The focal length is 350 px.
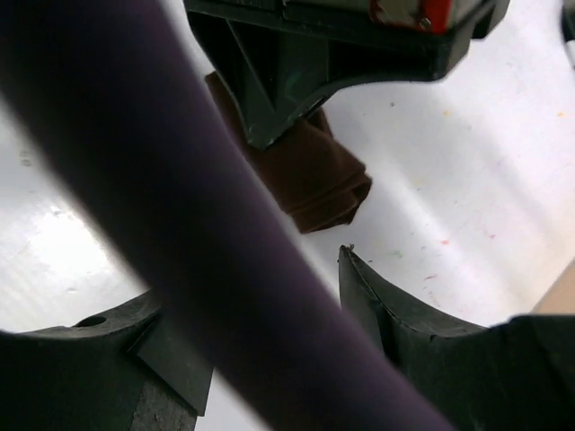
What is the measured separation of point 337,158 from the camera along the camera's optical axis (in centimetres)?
18.4

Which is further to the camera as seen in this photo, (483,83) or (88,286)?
(483,83)

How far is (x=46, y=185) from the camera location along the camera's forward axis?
7.47 inches

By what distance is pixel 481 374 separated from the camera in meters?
0.039

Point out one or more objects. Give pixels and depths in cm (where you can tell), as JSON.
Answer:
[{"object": "purple cable", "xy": [180, 197]}, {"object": "brown sock", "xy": [314, 180], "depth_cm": 18.5}]

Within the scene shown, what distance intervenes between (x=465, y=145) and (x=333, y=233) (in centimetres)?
12.1

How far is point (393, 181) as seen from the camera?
0.241 meters

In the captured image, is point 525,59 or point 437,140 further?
point 525,59

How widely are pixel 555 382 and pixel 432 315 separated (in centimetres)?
4.9

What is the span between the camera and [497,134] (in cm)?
26.4

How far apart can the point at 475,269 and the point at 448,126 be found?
0.346 feet

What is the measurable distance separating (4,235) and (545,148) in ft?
1.205

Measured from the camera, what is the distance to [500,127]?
265mm

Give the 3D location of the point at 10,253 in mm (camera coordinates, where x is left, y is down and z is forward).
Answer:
(150, 21, 184)

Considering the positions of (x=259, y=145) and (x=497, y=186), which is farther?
(x=497, y=186)

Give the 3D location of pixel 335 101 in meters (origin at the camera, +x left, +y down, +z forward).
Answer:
(-0.027, -0.075, 0.233)

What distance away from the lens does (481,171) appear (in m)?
0.259

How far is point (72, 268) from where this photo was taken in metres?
0.191
